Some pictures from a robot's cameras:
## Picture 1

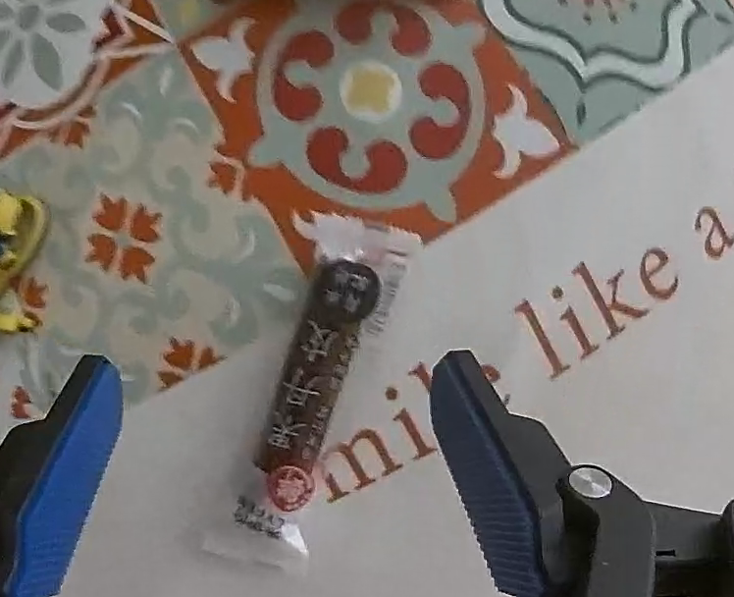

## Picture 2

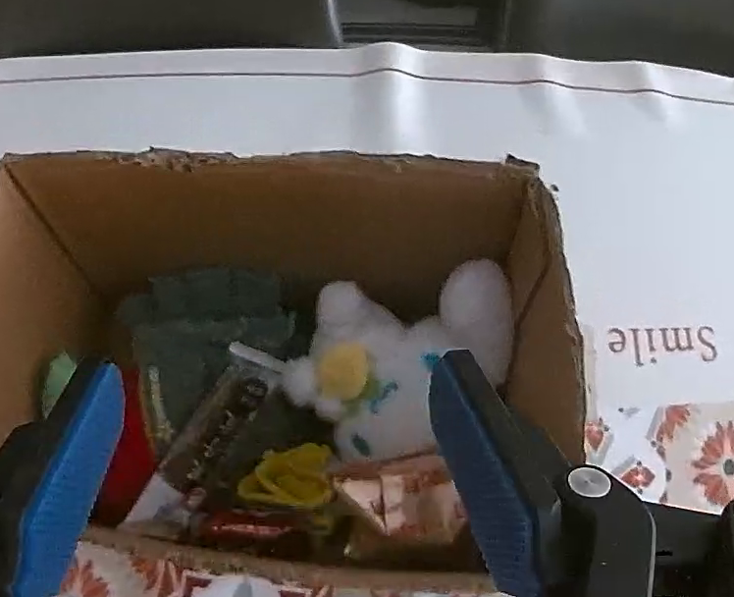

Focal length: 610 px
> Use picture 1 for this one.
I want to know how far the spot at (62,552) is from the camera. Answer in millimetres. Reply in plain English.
The depth of the spot at (62,552) is 80 millimetres.
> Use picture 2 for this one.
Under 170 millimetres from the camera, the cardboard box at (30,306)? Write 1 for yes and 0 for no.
0
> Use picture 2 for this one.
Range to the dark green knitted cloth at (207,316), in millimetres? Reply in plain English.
The dark green knitted cloth at (207,316) sits 280 millimetres from the camera.
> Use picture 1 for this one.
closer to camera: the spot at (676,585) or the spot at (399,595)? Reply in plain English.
Between the spot at (676,585) and the spot at (399,595), the lens is nearest to the spot at (676,585).
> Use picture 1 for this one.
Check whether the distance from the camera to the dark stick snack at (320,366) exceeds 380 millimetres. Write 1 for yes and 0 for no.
0
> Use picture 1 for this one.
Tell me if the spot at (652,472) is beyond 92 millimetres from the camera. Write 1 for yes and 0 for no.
1
